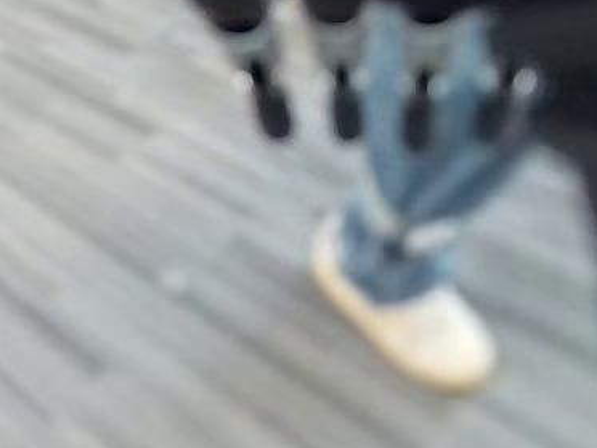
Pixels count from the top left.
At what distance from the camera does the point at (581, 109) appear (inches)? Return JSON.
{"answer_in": 3.2}
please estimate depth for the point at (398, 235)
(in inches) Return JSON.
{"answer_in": 17.9}
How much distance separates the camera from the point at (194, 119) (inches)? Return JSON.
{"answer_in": 34.5}
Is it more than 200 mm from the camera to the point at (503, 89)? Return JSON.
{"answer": false}
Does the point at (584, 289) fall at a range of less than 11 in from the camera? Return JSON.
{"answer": false}
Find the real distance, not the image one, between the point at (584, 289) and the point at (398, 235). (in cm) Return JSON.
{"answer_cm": 27.1}
